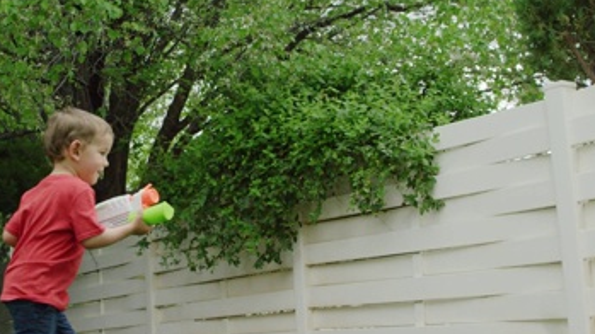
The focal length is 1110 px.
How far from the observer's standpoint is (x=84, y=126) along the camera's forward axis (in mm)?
5560

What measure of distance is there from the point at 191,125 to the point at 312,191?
4.00m

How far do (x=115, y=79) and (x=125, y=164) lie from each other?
68.8 inches

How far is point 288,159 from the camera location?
725 centimetres

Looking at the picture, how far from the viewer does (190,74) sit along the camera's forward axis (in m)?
9.48

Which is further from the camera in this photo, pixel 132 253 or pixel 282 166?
pixel 132 253

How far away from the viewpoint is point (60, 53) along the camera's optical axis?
28.4 feet

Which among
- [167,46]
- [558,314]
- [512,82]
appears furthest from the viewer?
[512,82]

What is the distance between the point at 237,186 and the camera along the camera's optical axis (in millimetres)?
7642

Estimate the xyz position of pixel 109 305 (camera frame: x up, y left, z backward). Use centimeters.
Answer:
(-128, 173, -1015)

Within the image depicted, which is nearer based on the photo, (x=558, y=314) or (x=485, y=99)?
(x=558, y=314)

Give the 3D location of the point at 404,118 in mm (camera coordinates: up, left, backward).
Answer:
(297, -653, -6809)

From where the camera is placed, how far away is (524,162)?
6.20m

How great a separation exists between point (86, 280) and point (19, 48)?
10.3 ft

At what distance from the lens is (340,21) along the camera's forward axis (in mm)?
10546

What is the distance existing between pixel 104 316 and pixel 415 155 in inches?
182

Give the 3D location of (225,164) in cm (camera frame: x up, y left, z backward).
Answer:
(2, 51, -782)

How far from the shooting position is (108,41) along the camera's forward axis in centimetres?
913

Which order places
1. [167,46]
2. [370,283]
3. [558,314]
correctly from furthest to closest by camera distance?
[167,46] → [370,283] → [558,314]

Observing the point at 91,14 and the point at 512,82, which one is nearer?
the point at 91,14

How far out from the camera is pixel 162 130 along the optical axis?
1086cm

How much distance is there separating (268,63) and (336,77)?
0.73m

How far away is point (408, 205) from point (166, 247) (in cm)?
286
